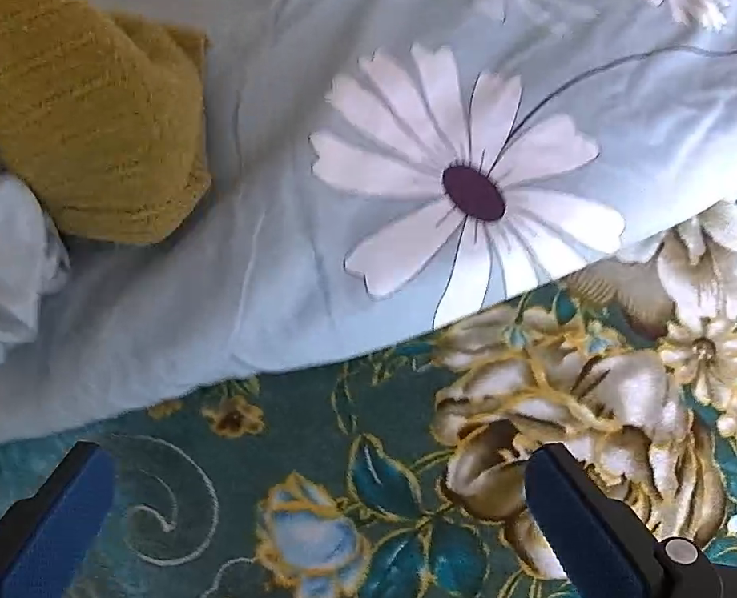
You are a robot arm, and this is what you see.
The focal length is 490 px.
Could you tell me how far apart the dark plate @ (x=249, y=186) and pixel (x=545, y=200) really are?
no dark plate visible
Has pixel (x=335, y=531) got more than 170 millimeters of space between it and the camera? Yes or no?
yes
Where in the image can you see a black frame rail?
no black frame rail in view
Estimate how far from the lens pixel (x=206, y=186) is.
approx. 306 millimeters
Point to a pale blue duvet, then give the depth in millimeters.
(x=480, y=21), 337 millimeters
